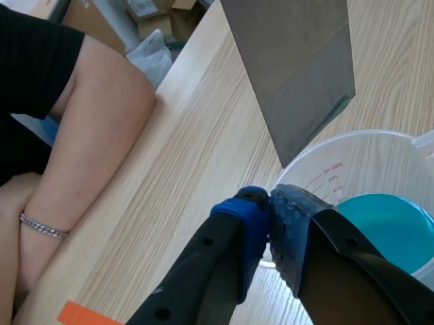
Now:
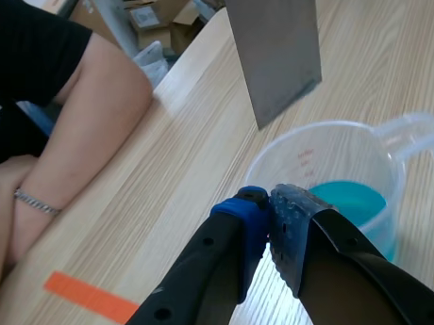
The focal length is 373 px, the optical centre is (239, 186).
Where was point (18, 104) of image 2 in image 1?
[15, 117]
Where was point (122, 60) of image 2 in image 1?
[118, 63]
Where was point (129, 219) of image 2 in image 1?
[141, 240]
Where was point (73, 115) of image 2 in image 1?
[72, 128]
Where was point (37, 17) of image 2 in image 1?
[24, 26]
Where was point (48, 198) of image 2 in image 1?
[54, 220]
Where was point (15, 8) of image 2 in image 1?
[0, 18]
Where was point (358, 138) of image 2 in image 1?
[397, 149]
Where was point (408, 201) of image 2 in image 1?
out of view
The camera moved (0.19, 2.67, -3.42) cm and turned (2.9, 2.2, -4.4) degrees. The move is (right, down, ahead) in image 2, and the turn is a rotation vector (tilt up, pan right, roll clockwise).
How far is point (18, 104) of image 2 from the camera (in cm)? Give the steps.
In image 1: (15, 117)
Lens distortion: small
With the camera's turn undone = (15, 117) rotated by (-2.9, -2.2, 4.4) degrees = (3, 117)
Disparity in x = 3 - 18 = -15 px
Pixels from centre = 3 - 239 = -236 px
Depth = (focal length * move right - pixels from centre * move ahead) / disparity = (373 * 0.19 - (-236) * (-3.42)) / (-15) = (70.87 - 807.12) / (-15) = -736.25 / (-15) = 49.1 cm
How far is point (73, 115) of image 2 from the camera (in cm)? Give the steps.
In image 1: (72, 128)
Lens distortion: small
With the camera's turn undone = (72, 128) rotated by (-2.9, -2.2, 4.4) degrees = (60, 133)
Disparity in y = 133 - 115 = 18 px
Pixels from centre = 133 - 186 = -53 px
Depth = (focal length * move down - pixels from centre * move ahead) / disparity = (373 * 2.67 - (-53) * (-3.42)) / 18 = (995.91 - 181.26) / 18 = 814.65 / 18 = 45.3 cm
